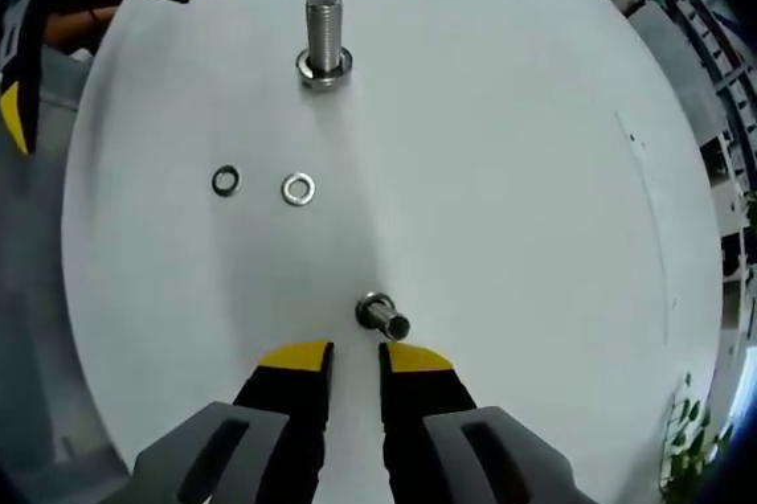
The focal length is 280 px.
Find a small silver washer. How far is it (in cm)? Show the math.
Position in the image: (297, 201)
Edges: (298, 172), (298, 205)
Apparent span = 205 - 172 = 33 px
Actual span ≈ 1.9 cm
Depth = focal length × actual span / apparent span = 280 × 1.9 / 33 = 16.1 cm
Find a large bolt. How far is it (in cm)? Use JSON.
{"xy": [323, 64], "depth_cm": 14.9}
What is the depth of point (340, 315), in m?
0.143
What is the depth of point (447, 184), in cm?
16.0
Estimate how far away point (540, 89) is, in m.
0.183
